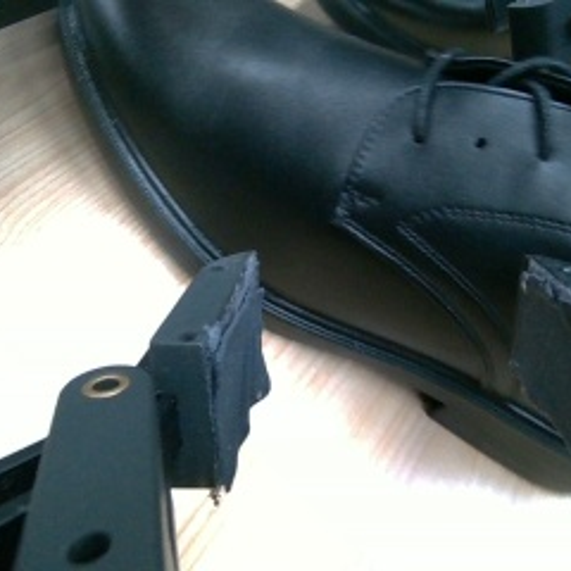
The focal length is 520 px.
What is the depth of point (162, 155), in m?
0.176
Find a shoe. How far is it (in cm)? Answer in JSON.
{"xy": [431, 184], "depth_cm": 14.7}
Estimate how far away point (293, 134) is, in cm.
15.9
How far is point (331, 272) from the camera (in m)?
0.166
